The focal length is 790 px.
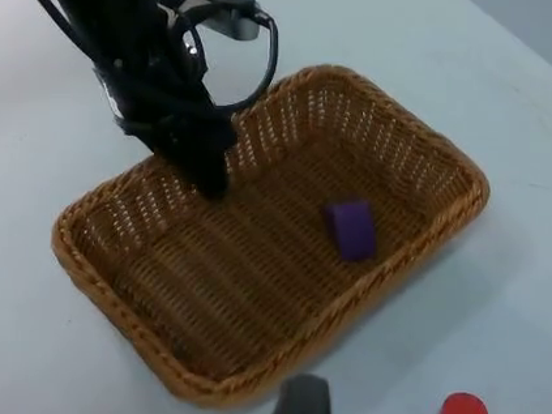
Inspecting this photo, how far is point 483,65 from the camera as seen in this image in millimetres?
807

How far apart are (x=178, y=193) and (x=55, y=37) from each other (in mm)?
257

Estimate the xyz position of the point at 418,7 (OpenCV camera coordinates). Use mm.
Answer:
(154, -216, 861)

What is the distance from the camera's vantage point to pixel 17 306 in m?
0.594

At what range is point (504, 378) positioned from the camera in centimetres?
58.0

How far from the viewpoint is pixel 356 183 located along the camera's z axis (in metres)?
0.680

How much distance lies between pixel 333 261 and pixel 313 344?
0.386 ft

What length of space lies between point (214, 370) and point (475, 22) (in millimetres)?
497

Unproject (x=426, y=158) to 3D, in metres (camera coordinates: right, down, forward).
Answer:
(0.123, -0.040, 0.648)

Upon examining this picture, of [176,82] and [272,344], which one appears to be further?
[272,344]

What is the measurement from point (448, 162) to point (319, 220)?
0.114 metres

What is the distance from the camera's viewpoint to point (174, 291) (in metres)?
0.599

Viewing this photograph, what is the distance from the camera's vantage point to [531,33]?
82.2cm

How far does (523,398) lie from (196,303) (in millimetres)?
248

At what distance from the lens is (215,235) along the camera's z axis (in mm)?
635

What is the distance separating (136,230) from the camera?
615 mm

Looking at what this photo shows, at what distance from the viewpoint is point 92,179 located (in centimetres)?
67.5

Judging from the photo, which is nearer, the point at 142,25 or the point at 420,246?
the point at 142,25

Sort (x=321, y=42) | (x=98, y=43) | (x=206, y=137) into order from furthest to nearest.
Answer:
(x=321, y=42), (x=206, y=137), (x=98, y=43)

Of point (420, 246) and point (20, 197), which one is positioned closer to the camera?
point (420, 246)

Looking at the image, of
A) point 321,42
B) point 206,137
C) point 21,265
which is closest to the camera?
point 206,137

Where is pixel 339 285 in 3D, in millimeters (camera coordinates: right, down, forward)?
(49, 61, 611)

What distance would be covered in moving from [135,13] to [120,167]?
20.3 centimetres
